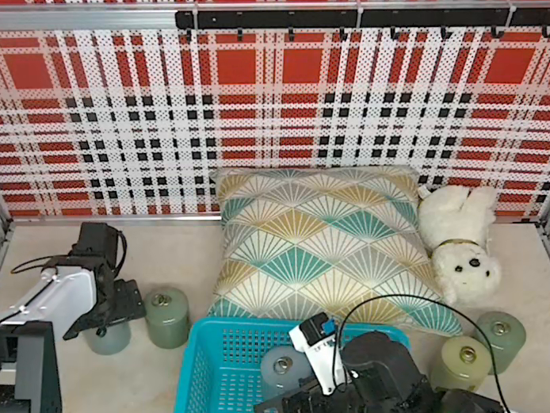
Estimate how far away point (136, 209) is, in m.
1.287
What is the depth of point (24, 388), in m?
0.550
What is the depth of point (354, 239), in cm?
98.1
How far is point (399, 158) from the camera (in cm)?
118.5
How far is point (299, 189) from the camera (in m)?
1.061
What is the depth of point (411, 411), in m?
0.602
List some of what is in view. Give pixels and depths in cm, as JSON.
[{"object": "white plush bear", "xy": [456, 225], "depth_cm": 110.3}]
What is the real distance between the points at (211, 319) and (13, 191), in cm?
58.2
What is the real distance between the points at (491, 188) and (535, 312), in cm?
28.9
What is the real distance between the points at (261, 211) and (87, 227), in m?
0.316
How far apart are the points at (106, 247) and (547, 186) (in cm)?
91.7
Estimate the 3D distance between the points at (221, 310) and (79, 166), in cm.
48.3
